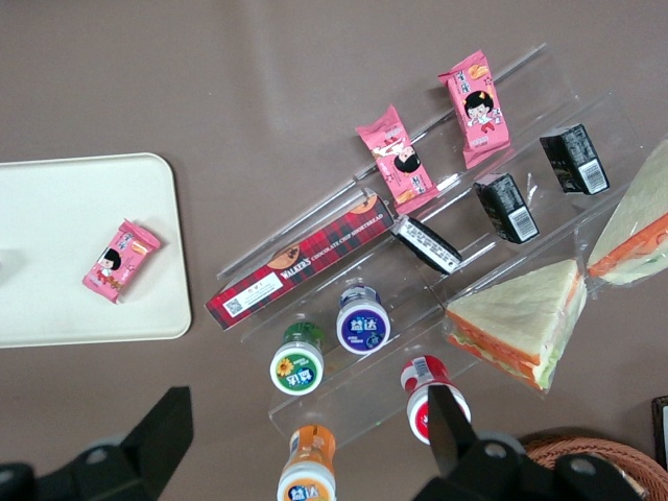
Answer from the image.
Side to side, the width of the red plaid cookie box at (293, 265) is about 0.04 m.
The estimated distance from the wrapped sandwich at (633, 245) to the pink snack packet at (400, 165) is 0.25 m.
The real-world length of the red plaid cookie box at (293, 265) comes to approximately 0.23 m.
